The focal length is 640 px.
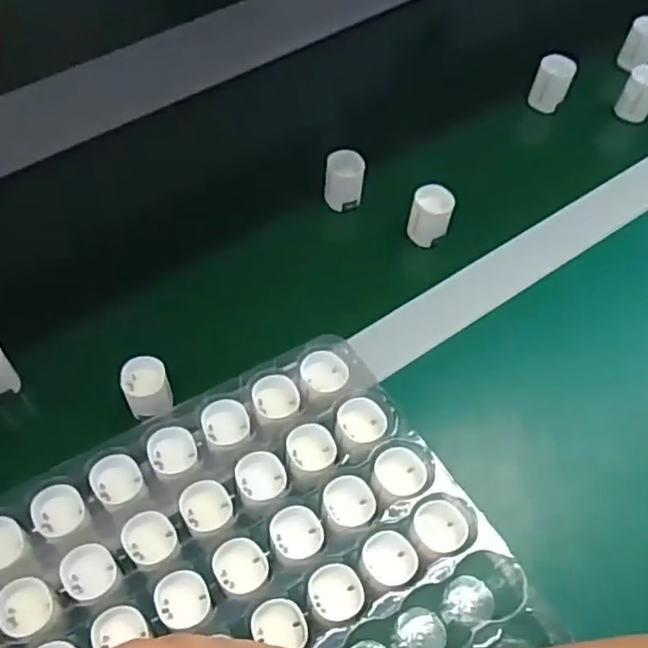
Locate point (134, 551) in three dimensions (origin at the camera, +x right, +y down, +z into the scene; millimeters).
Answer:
(-108, 129, 337)

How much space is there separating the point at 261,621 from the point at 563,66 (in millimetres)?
551

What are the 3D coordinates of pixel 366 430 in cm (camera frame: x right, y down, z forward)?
(2.5, 6.9, 39.5)

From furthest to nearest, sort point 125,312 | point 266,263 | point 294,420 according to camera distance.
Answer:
1. point 266,263
2. point 125,312
3. point 294,420

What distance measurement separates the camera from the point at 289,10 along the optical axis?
94.8cm

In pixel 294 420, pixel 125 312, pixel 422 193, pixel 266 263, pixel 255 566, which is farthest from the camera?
pixel 266 263

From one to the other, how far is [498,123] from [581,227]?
0.17m

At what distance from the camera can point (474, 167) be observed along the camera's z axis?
694 millimetres

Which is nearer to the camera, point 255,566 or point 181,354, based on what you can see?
point 255,566

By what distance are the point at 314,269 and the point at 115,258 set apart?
0.658ft

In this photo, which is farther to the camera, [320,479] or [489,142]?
[489,142]

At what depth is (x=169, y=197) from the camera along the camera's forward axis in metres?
0.65

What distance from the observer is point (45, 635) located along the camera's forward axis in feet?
0.99

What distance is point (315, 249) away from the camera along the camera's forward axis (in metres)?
0.69

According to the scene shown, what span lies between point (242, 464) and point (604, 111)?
1.741 ft

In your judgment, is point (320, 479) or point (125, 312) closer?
point (320, 479)

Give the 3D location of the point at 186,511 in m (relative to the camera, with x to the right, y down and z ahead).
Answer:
(-0.081, 0.109, 0.351)

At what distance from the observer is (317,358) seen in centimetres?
41.4

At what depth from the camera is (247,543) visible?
340 millimetres

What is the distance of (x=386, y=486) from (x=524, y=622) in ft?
0.36

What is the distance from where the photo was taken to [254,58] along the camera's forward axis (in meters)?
0.93

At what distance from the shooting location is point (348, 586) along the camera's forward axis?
33.7 cm

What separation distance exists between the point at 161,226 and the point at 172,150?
71 mm
